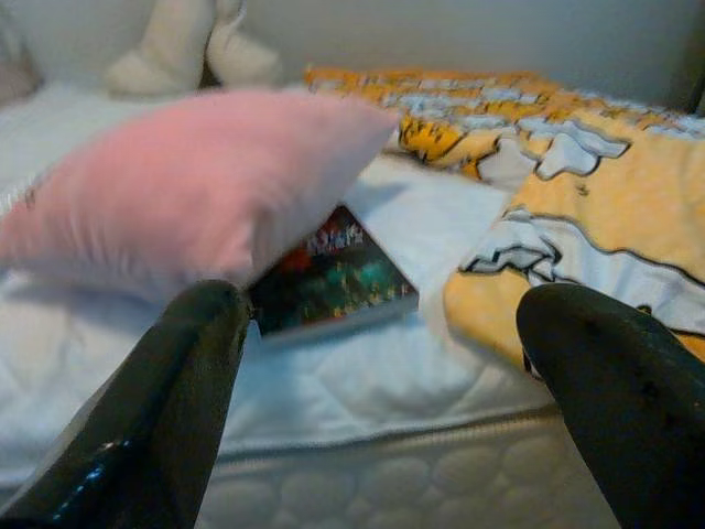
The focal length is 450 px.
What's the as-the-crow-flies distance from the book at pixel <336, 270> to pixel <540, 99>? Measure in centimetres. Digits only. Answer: 96.2
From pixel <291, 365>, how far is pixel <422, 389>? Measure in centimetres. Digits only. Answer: 11.2
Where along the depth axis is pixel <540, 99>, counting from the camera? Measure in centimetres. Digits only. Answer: 113.9
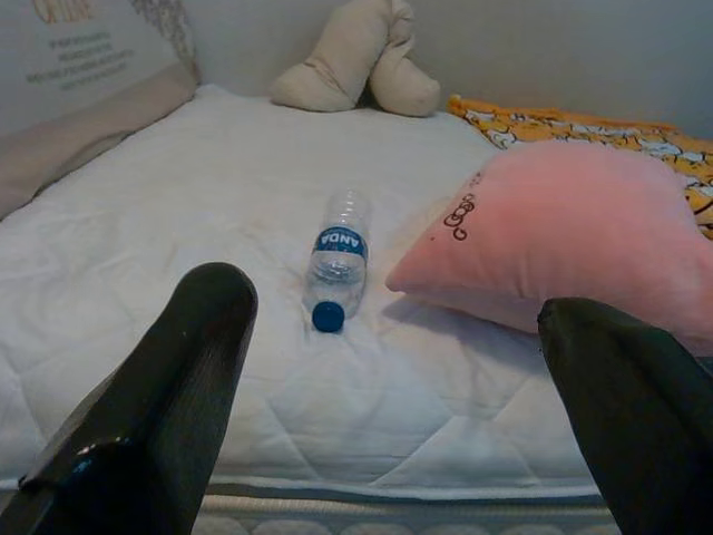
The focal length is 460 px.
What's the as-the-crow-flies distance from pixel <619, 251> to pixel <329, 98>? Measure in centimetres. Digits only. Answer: 105.6
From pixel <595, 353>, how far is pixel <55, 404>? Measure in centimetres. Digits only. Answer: 37.6
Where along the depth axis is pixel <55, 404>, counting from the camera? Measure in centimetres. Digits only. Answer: 33.3
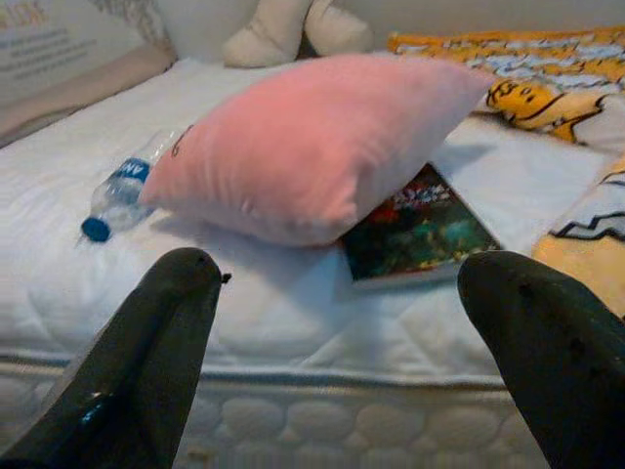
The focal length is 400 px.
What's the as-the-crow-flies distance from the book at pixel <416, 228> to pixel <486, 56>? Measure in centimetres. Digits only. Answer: 92.1
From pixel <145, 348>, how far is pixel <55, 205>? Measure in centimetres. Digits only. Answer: 57.1
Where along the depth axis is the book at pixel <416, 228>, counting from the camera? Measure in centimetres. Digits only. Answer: 39.8
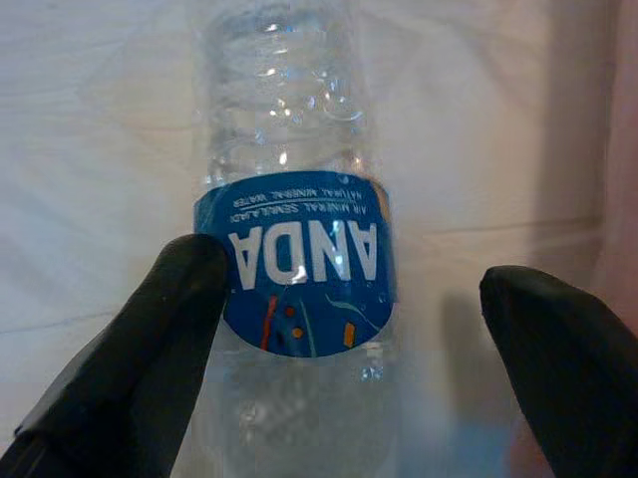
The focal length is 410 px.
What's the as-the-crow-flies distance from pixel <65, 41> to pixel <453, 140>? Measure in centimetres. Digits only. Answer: 16.4
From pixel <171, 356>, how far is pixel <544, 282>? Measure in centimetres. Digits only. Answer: 7.2
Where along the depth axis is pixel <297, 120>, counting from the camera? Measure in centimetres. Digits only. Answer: 11.6
